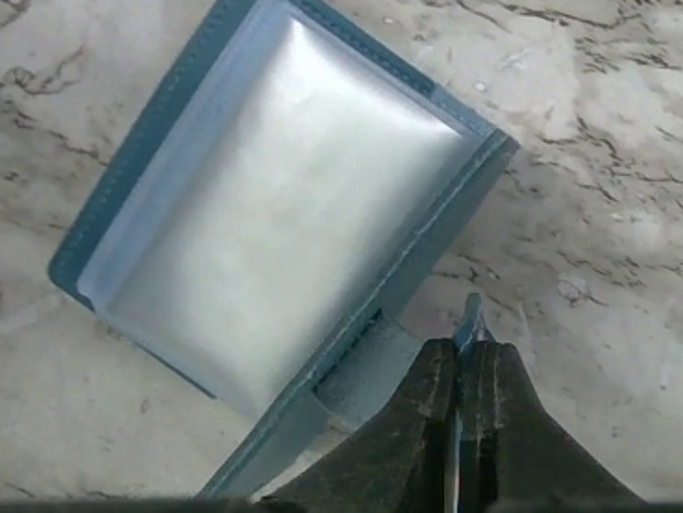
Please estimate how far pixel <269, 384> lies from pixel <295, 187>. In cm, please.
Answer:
5.1
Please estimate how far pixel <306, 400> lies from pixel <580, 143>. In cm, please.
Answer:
9.7
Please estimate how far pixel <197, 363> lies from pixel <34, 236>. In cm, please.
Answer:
7.4
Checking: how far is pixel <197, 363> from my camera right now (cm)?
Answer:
21.9
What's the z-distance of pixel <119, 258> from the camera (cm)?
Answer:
22.2
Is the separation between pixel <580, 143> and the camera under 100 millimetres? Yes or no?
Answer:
no
